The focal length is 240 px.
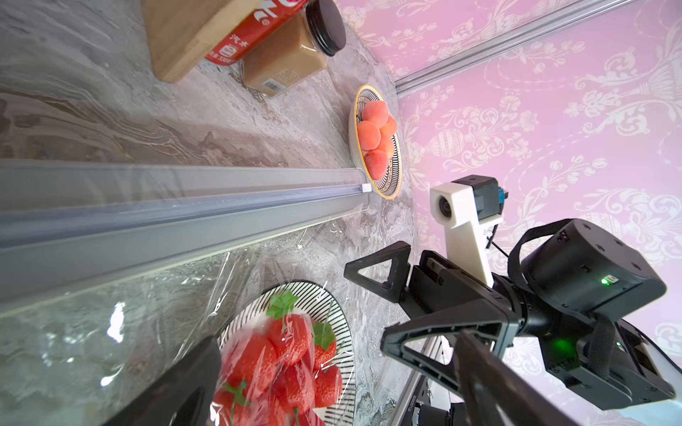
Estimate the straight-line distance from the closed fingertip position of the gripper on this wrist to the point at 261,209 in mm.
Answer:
106

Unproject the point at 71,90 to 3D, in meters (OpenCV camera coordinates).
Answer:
(-0.161, -0.067, 0.144)

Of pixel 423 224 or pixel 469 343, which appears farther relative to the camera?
pixel 423 224

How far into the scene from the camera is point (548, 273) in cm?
20.9

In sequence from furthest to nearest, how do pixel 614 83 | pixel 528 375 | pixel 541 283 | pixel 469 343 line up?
pixel 528 375, pixel 614 83, pixel 541 283, pixel 469 343

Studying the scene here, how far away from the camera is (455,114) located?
2.343 ft

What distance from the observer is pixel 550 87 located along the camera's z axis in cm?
59.7

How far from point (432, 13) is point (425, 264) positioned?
1.745ft

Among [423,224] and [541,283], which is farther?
[423,224]

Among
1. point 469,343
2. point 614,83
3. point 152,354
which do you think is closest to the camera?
point 469,343

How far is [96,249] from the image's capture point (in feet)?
0.325

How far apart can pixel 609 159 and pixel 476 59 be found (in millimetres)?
387

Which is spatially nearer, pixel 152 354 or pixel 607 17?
pixel 152 354

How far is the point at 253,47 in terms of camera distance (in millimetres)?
211

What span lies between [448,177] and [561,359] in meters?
0.568

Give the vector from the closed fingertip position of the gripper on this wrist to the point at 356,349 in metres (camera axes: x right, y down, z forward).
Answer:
(0.027, 0.146, 0.263)

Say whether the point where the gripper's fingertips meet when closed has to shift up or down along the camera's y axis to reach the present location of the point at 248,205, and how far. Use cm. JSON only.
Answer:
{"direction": "up", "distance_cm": 5.3}

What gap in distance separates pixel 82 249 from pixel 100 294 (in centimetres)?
6.8

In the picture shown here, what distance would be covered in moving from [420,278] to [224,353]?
0.195 metres

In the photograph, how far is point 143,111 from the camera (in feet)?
0.565

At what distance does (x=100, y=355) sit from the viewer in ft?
0.453

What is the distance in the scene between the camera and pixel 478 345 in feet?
0.273

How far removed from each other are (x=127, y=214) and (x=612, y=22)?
918 mm

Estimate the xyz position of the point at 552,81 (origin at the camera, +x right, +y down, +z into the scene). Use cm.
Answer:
(53.3, -29.9, 59.4)

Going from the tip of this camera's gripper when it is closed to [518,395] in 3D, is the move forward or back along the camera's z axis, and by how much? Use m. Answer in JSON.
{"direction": "back", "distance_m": 0.031}

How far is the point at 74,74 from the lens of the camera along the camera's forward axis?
145 mm

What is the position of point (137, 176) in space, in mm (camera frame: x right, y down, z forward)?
(-96, -15, 114)
